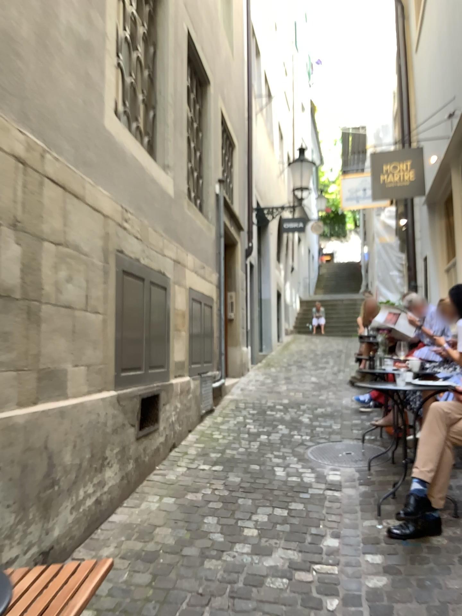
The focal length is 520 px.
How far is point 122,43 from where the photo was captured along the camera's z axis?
12.9 ft

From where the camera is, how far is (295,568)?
97.7 inches

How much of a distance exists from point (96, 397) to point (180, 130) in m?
2.75

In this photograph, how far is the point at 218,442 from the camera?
4605 mm

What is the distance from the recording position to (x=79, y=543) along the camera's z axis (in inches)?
104

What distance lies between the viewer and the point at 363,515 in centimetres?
305

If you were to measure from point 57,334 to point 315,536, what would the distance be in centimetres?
172

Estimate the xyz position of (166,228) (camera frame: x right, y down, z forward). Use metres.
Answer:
(-0.56, -0.66, 4.42)

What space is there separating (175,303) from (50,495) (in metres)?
2.39

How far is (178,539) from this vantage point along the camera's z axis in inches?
108

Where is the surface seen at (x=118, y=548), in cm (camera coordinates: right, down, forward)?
(-57, 122, 263)

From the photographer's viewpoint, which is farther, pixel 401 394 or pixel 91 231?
pixel 401 394

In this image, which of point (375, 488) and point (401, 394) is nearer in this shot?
point (375, 488)

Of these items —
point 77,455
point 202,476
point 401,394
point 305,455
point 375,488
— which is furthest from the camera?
point 305,455

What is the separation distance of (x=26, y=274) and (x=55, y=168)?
0.60m

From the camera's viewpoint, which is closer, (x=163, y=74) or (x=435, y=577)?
(x=435, y=577)

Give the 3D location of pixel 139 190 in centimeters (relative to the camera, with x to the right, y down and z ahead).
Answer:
(-67, -85, 381)

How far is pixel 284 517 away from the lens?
10.0ft

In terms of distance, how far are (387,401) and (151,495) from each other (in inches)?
82.2

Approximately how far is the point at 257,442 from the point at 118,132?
280 centimetres

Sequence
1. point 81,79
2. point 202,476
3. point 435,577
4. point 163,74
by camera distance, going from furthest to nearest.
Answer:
point 163,74
point 202,476
point 81,79
point 435,577

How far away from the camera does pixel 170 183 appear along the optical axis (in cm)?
456

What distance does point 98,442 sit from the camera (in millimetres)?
2918
